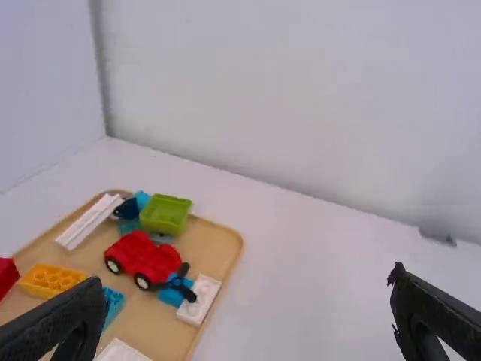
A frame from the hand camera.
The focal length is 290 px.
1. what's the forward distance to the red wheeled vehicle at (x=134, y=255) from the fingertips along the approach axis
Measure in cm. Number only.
23.7
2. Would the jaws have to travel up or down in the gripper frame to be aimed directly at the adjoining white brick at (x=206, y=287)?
down
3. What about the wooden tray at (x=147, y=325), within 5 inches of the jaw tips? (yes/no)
No.
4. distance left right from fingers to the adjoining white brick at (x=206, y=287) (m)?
0.054 to the left
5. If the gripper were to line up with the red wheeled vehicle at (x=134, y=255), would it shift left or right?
left
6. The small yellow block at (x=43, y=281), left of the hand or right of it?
left
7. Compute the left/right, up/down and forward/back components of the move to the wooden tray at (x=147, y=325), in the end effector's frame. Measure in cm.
11.6 to the left; 22.4 down; 16.1 forward
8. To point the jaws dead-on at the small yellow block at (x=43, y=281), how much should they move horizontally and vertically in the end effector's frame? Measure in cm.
24.0 to the left; 18.2 down
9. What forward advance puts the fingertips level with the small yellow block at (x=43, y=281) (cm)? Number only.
18.7
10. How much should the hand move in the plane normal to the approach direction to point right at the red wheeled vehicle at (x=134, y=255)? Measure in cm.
15.1 to the left; 18.4 down
